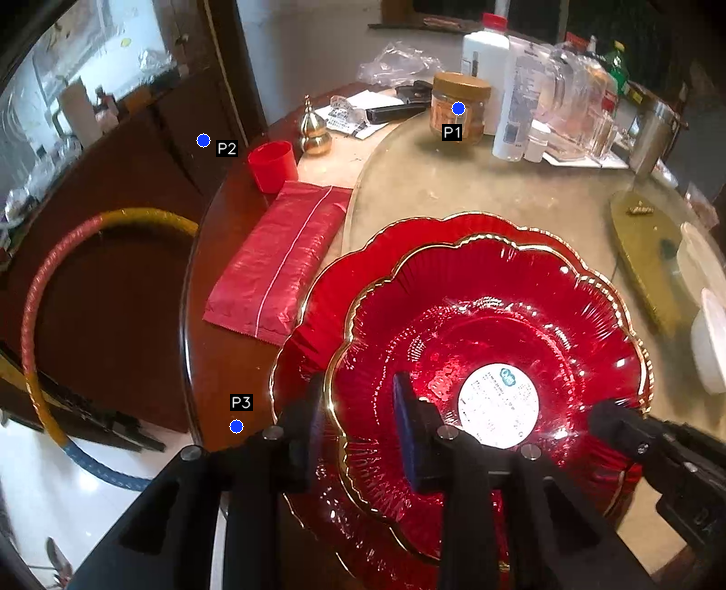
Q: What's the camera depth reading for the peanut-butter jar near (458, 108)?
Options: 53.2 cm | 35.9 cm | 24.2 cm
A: 24.2 cm
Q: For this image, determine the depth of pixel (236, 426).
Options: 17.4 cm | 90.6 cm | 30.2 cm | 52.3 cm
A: 17.4 cm
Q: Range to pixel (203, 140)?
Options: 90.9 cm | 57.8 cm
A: 90.9 cm
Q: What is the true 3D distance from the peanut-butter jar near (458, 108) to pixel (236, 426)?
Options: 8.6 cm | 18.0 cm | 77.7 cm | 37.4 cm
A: 37.4 cm
